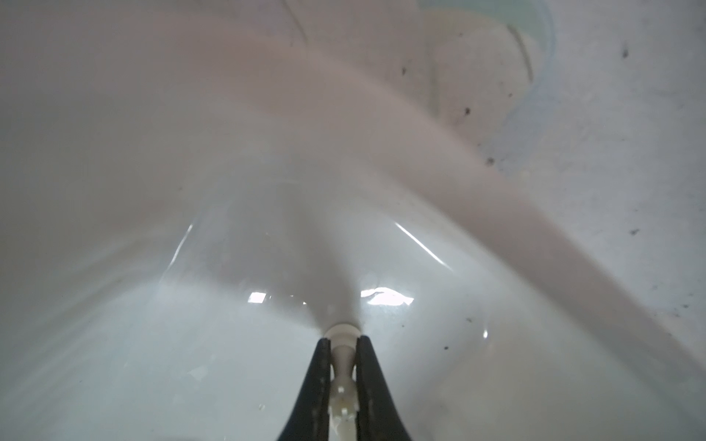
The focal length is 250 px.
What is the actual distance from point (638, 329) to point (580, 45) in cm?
12.7

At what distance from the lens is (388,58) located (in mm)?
76

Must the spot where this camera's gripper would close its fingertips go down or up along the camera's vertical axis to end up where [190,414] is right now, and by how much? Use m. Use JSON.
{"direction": "down", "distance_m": 0.037}

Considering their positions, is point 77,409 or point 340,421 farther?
point 77,409

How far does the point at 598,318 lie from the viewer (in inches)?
4.52

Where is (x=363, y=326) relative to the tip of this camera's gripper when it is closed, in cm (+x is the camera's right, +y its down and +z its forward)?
(0.9, -0.6, 1.1)

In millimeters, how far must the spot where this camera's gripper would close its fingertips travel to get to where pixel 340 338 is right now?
6

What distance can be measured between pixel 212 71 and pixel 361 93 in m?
0.04

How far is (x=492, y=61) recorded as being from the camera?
0.257ft

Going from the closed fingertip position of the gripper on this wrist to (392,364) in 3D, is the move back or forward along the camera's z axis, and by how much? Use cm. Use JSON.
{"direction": "forward", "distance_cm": 1.8}

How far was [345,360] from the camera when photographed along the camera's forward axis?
0.293 ft

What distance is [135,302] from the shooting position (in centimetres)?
9.2

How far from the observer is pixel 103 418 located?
11.2 cm

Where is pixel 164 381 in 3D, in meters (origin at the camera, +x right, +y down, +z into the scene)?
(-0.078, 0.069, 0.108)

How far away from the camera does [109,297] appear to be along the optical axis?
9.2 centimetres

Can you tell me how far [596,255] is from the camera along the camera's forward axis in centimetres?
10.4

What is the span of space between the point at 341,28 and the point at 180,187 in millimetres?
69

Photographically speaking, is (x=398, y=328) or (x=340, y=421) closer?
(x=340, y=421)

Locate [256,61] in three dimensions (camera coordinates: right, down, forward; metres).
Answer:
(-0.026, -0.042, 0.074)

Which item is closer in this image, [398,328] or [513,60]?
[513,60]

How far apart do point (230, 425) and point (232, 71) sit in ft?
0.47

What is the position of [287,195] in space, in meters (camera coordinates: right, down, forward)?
(-0.019, -0.005, 0.083)

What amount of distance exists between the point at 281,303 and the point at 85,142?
3.16 inches

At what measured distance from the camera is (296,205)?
0.277ft

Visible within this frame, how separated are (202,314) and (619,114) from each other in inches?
6.59
